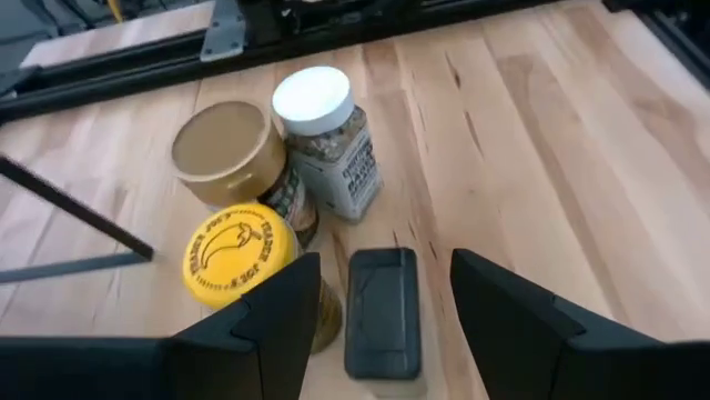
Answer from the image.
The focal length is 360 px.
closer one (the tan-lidded jar at pixel (227, 150), the yellow-lidded jar at pixel (240, 256)) ... yellow-lidded jar
gripper opening for the black square tin (cm) ... 3.1
the black square tin len (cm) ... 5.6
point-to-point distance the white-lidded jar at pixel (323, 127)–the black square tin at pixel (382, 317) (cm) ... 10.3
more remote of the white-lidded jar at pixel (323, 127) and the black square tin ... white-lidded jar
